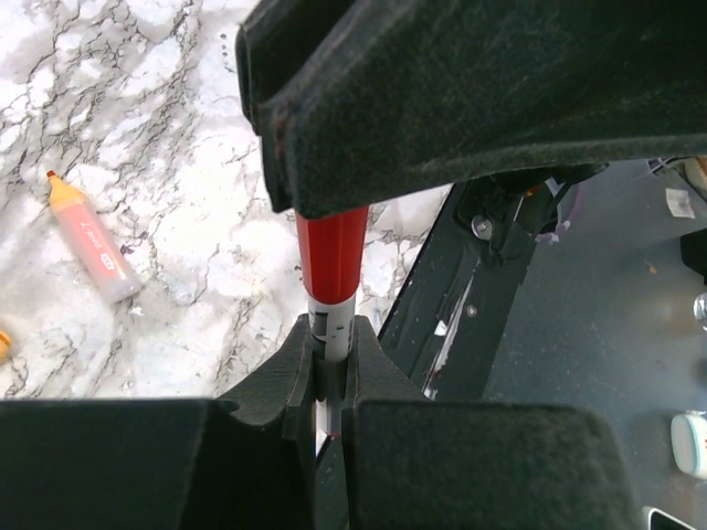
estimated 3D distance, the red pen cap seen at (331, 248) to the pale grey pen seen at (331, 319)	0.9 in
sensor-to-red pen cap seen at (331, 248) distance	2.9 in
range offset the pale grey pen seen at (331, 319) behind the spot at (308, 229)	0.9 in
the spot at (446, 219) depth (from camera)	18.5 in
distance between the spot at (16, 379) and the spot at (446, 219)	15.4 in
additional distance the spot at (192, 220) beyond the spot at (641, 122)	11.2 in
